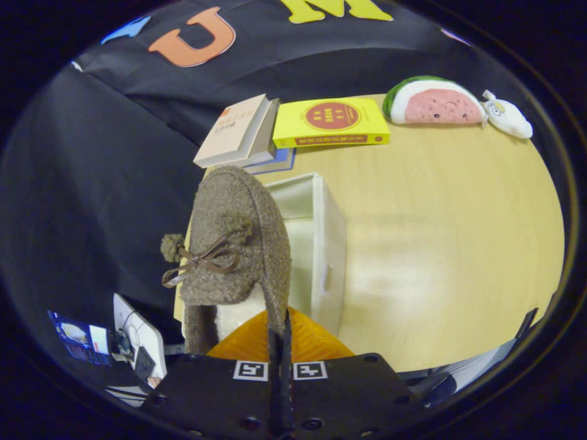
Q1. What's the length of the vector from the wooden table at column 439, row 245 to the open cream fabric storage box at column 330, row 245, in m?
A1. About 0.220 metres.

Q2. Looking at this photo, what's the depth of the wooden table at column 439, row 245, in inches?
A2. 10.8 inches from the camera.

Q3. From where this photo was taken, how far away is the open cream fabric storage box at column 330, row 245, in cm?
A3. Somewhere near 23.3 centimetres.

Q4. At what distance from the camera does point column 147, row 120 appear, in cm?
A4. It's about 63.0 centimetres away.

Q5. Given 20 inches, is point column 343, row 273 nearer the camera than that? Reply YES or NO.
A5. YES

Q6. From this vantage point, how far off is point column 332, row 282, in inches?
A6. 9.3 inches.

